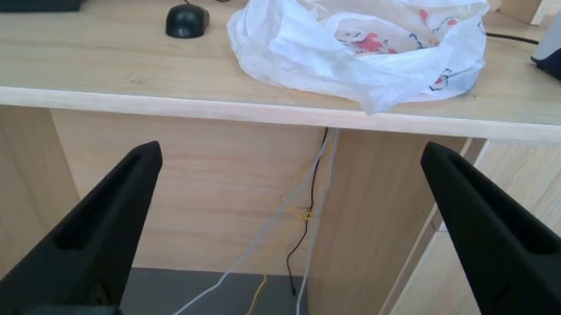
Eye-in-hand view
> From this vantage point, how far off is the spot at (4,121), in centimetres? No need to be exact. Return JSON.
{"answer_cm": 69}
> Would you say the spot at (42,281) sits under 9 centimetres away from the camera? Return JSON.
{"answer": true}
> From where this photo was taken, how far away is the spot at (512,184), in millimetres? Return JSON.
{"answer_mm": 361}
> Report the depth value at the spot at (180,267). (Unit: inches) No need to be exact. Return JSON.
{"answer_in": 48}
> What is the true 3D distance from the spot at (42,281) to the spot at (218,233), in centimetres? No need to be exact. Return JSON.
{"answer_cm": 106}
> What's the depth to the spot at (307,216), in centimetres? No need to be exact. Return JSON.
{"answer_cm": 102}
